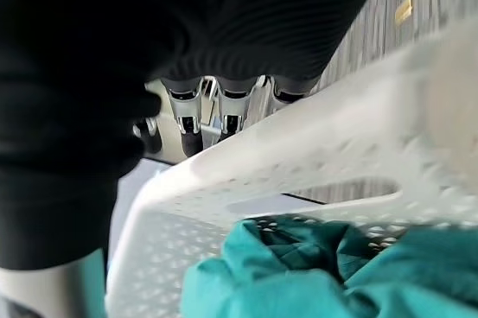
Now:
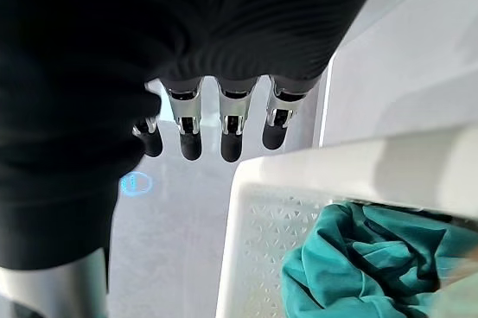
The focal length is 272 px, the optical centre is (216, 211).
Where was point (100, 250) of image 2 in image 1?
on the gripper
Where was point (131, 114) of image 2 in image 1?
on the gripper
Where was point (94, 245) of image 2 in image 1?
on the gripper
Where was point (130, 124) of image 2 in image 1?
on the gripper
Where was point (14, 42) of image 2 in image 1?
on the gripper
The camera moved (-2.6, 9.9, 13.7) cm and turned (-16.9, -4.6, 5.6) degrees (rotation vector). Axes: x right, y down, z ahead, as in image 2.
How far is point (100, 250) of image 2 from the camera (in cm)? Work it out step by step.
In image 1: it moves with the camera, so can't triangulate
Depth ≈ 6.8 cm
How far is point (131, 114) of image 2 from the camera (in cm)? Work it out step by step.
In image 1: it moves with the camera, so can't triangulate
Depth ≈ 5.9 cm
